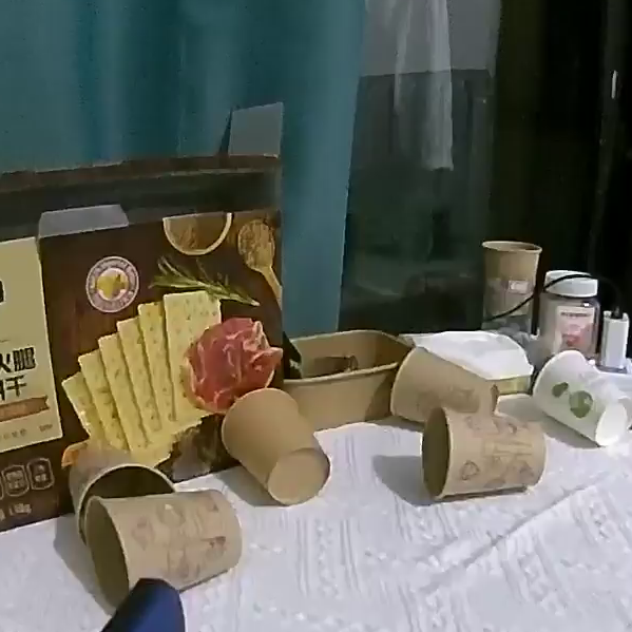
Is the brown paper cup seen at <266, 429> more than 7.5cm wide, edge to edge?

no

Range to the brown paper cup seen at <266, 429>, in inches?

19.5in

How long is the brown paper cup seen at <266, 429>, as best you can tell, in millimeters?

100mm

